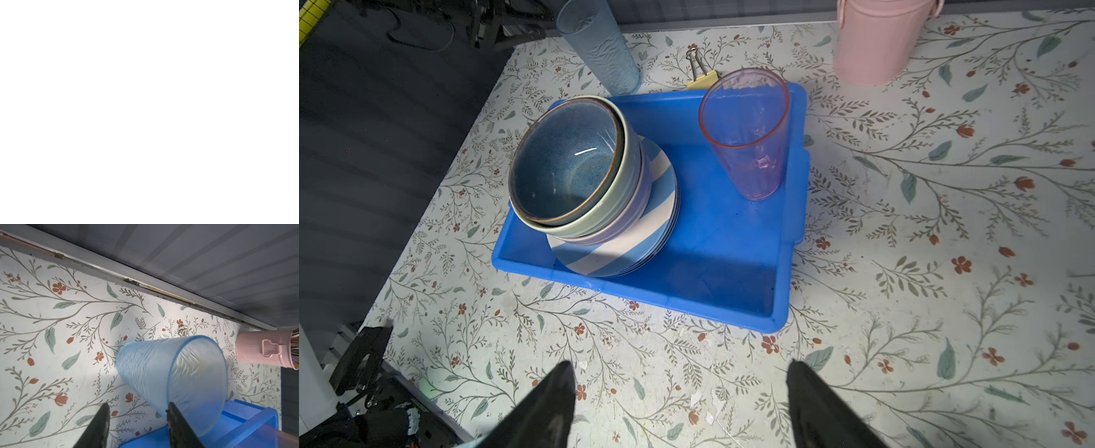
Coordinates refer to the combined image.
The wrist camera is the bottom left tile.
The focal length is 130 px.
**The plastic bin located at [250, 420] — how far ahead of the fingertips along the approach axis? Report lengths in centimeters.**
The approach-axis offset between the TCP and the plastic bin located at [250, 420] is 9.7 centimeters.

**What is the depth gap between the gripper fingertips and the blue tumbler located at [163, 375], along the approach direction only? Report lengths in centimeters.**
Only counting the approach direction, the blue tumbler located at [163, 375] is forward of the fingertip plane by 2.0 centimeters.

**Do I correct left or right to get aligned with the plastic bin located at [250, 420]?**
Relative to the end effector, the plastic bin located at [250, 420] falls on the right.

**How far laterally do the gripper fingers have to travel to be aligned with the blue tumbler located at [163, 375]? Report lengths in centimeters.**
In the left-right direction, the blue tumbler located at [163, 375] is displaced from the claw by 2.2 centimeters right.

